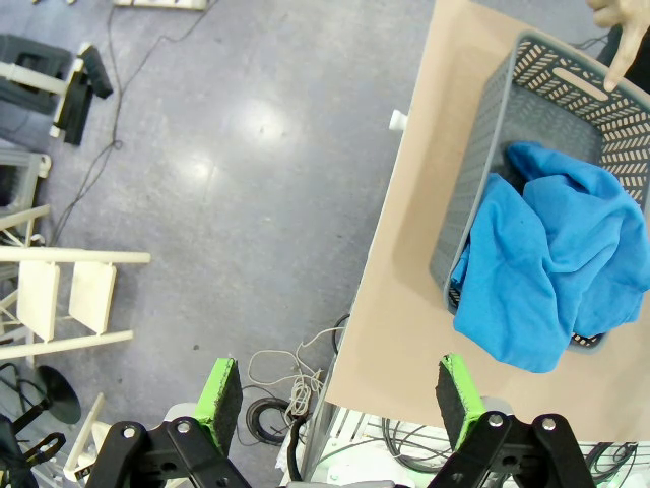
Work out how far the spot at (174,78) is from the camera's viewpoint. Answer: Approx. 51.1 inches
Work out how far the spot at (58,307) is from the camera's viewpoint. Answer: Approx. 59.2 inches
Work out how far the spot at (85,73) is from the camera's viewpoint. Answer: Approx. 51.0 inches
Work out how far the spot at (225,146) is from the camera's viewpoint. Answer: Approx. 51.8 inches
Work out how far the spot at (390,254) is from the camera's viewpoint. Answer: Approx. 18.0 inches
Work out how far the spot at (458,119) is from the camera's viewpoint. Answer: Approx. 16.8 inches
